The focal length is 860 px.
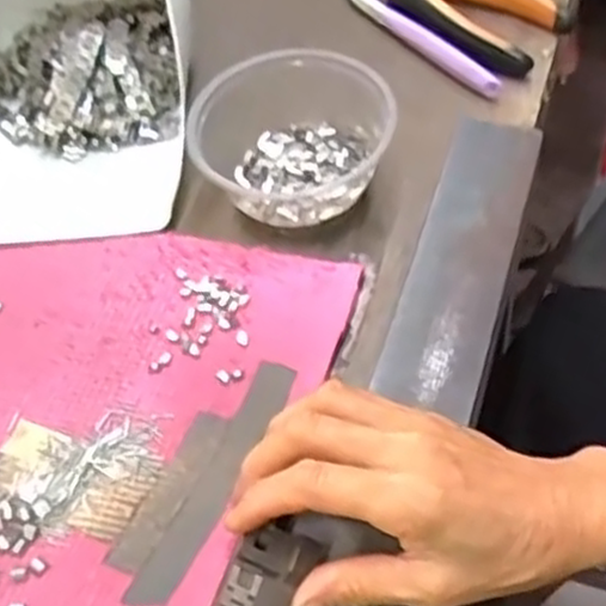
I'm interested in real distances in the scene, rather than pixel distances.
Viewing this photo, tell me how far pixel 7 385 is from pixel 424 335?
8.01 inches

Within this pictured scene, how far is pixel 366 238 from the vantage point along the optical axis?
465mm

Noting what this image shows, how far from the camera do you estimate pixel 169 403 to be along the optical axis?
15.97 inches

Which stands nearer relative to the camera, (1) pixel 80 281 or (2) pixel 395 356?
(2) pixel 395 356

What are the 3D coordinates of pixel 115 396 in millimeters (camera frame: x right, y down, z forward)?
(-89, 44, 411)

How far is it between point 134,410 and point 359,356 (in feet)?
0.361

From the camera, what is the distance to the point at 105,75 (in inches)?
20.33

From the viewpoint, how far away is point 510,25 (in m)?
0.554

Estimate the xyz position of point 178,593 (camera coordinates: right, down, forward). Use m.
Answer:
(-0.051, 0.119, 0.353)

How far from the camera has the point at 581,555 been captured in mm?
327

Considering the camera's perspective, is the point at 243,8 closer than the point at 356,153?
No

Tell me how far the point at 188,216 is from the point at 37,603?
0.212 m

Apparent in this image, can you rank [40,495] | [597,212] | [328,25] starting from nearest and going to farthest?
[40,495]
[328,25]
[597,212]

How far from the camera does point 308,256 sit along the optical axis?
0.452m

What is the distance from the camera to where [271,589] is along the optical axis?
0.342 meters

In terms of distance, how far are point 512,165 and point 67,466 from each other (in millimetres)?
277

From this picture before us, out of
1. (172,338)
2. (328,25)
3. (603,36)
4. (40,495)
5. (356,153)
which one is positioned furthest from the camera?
(603,36)

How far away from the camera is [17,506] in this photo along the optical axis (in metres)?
0.383

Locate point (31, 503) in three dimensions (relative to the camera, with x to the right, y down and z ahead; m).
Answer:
(-0.119, 0.089, 0.383)

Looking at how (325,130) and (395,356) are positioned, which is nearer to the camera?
(395,356)

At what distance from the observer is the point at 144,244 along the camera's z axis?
466mm

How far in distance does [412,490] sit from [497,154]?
23.0cm

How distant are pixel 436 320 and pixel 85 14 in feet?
0.946
